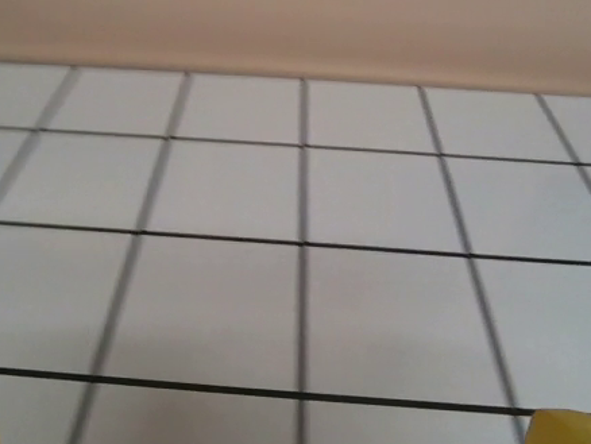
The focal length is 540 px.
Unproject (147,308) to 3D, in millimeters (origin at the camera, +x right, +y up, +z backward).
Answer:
(-79, -46, -278)

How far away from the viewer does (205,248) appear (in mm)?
313

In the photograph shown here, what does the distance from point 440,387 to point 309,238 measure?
0.377ft

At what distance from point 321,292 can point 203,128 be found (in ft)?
0.572

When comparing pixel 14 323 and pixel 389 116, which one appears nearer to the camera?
pixel 14 323

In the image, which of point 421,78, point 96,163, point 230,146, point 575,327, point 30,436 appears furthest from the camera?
point 421,78

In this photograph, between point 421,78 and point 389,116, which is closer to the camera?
point 389,116

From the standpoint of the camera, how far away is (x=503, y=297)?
0.306 metres

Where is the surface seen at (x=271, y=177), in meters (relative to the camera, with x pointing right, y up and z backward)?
(-0.017, 0.030, -0.367)

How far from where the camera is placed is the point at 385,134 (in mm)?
414

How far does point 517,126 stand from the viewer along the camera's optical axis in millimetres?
436

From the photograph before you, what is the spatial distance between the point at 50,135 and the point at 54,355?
0.641ft

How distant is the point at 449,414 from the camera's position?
0.821 feet

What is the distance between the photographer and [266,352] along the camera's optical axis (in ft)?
0.871

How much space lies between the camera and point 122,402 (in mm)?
239

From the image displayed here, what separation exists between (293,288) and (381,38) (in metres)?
0.280

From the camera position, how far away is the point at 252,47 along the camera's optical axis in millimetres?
487

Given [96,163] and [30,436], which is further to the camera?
[96,163]

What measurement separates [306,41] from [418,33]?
97mm

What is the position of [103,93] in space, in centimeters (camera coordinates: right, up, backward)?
(-15.8, 10.5, -43.1)

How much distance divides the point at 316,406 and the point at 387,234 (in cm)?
12.8

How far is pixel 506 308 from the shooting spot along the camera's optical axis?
300mm

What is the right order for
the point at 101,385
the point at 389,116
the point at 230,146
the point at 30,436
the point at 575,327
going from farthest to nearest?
the point at 389,116, the point at 230,146, the point at 575,327, the point at 101,385, the point at 30,436
